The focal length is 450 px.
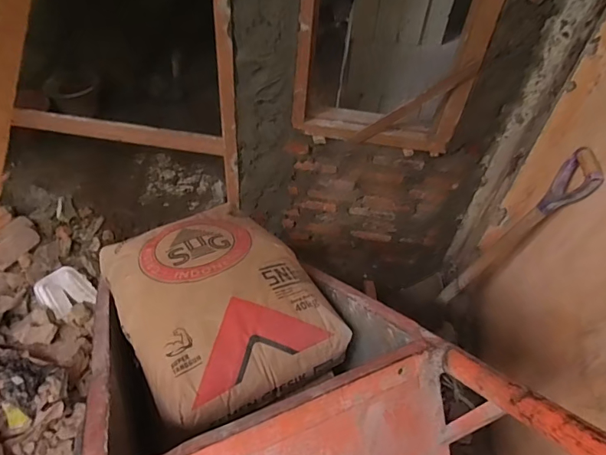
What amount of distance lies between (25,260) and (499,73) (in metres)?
1.672

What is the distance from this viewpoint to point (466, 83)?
1.221 metres

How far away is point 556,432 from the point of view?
47.8cm

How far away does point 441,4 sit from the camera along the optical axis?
1.341 m

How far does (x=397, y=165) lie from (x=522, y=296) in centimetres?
53.7

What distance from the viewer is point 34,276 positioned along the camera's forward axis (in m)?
1.580

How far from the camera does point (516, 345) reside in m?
1.246

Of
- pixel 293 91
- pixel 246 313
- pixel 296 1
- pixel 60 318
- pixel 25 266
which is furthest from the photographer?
pixel 25 266

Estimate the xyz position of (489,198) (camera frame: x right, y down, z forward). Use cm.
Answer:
(60.8, -9.4, 145.5)

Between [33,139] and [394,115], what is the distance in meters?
1.646

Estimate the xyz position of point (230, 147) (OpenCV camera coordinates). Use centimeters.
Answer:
(-24.1, -26.5, 147.7)

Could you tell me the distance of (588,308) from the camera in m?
0.974

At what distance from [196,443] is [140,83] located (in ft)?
6.701

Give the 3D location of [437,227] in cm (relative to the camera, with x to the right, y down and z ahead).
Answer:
(49.1, 0.1, 162.3)

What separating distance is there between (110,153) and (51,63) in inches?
19.92

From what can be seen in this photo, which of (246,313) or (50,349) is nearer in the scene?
(246,313)

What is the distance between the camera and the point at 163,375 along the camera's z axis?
773 millimetres

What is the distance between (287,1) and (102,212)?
1198mm

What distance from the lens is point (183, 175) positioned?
206.0cm

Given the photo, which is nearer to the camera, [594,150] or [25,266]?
[594,150]

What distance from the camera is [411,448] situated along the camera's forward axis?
665 millimetres

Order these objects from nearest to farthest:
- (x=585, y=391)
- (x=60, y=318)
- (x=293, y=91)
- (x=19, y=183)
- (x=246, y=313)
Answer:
(x=246, y=313) < (x=585, y=391) < (x=293, y=91) < (x=60, y=318) < (x=19, y=183)
